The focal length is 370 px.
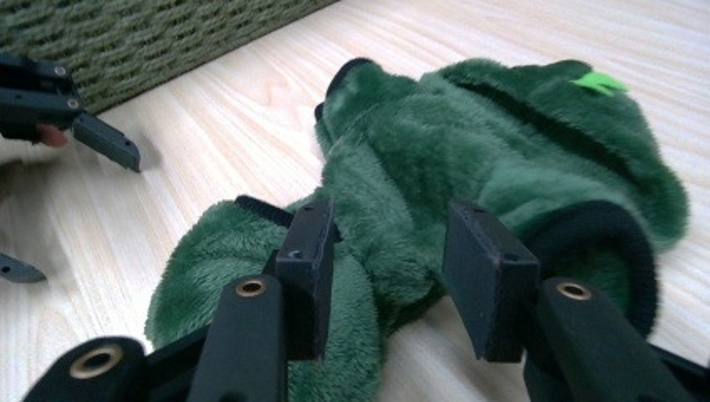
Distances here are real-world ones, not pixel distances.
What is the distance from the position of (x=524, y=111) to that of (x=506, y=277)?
0.139 m

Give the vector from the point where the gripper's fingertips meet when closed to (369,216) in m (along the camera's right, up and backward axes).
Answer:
(-0.003, 0.000, -0.034)

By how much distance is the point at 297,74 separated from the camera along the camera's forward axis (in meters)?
0.283

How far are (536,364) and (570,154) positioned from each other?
13.7 centimetres

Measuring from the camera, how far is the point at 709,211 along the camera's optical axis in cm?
16.6

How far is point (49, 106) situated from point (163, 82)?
10.6cm

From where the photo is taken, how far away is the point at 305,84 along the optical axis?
273 mm

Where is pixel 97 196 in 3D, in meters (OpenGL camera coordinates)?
(-0.165, 0.003, -0.233)

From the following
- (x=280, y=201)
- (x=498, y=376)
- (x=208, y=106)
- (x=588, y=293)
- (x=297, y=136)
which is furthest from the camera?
(x=208, y=106)

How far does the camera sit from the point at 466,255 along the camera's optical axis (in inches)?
3.39

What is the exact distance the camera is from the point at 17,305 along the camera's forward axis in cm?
19.1

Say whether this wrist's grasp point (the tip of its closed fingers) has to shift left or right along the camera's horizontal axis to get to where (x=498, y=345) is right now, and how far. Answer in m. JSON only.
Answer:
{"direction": "right", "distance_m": 0.021}

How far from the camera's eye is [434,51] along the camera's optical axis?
0.275m

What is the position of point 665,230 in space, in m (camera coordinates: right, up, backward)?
(0.128, -0.012, -0.149)

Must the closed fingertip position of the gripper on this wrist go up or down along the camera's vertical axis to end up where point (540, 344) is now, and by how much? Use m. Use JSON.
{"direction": "down", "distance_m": 0.020}

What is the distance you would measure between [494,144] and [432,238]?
0.044 meters

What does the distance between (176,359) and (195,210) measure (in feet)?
0.538

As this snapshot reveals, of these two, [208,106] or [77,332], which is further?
[208,106]

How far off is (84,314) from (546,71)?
0.267 meters

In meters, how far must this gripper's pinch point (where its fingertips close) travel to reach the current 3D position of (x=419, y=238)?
0.037

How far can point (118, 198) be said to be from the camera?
229 millimetres

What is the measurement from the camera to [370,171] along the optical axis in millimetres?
160

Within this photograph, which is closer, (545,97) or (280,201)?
(545,97)

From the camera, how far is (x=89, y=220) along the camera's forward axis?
0.725 feet

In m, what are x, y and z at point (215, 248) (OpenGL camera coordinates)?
(-0.049, -0.017, -0.128)

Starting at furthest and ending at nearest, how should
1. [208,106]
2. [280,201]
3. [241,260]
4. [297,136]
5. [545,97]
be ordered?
[208,106]
[297,136]
[280,201]
[545,97]
[241,260]

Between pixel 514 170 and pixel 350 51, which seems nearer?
pixel 514 170
